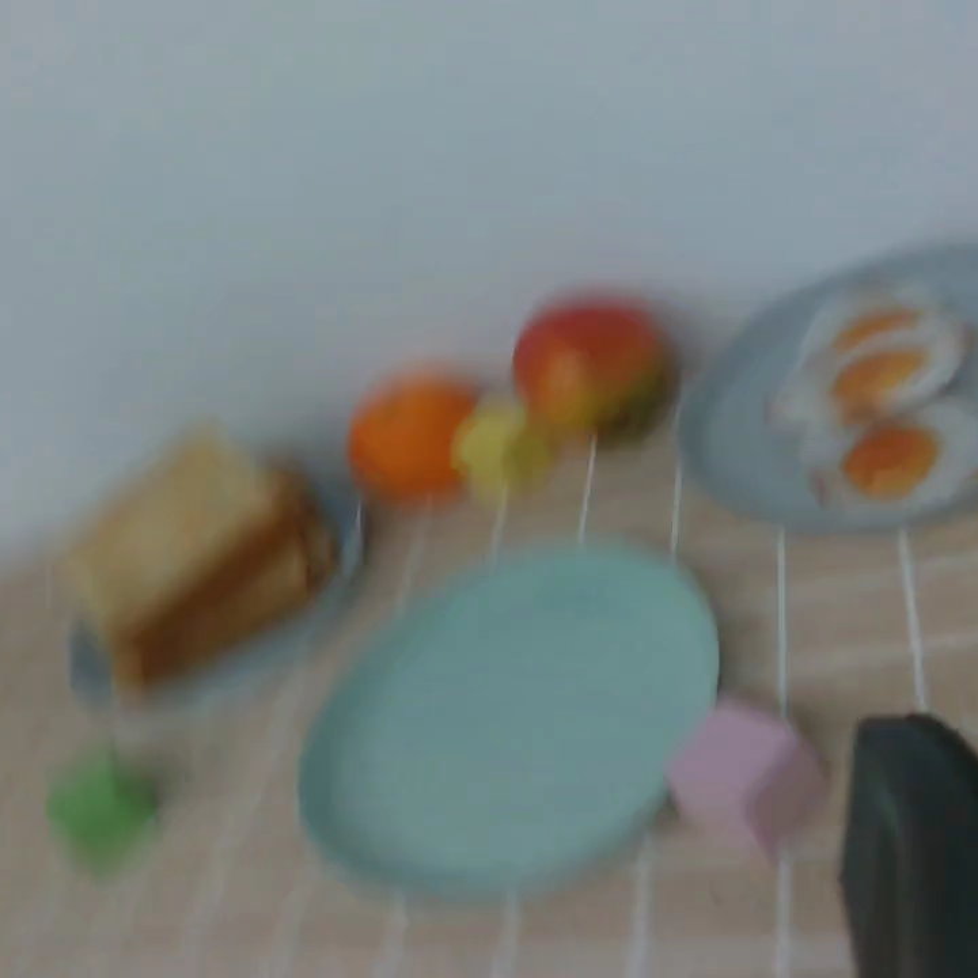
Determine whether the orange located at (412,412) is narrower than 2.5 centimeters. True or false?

False.

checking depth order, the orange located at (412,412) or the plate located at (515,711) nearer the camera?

The plate.

